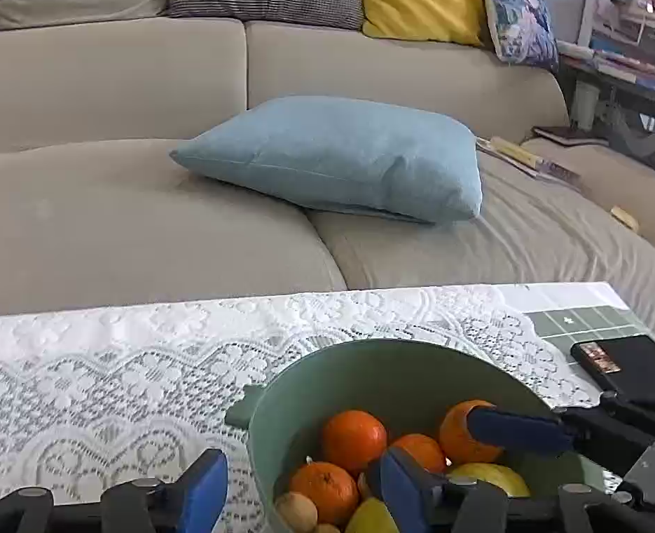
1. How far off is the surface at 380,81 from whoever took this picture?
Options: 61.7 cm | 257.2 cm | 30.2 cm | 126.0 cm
126.0 cm
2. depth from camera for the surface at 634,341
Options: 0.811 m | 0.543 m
0.543 m
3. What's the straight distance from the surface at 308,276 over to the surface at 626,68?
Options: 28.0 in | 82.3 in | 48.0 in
48.0 in
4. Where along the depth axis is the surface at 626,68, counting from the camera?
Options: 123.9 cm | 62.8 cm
123.9 cm
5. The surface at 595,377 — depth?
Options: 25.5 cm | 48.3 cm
48.3 cm
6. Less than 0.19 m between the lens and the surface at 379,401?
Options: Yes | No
No
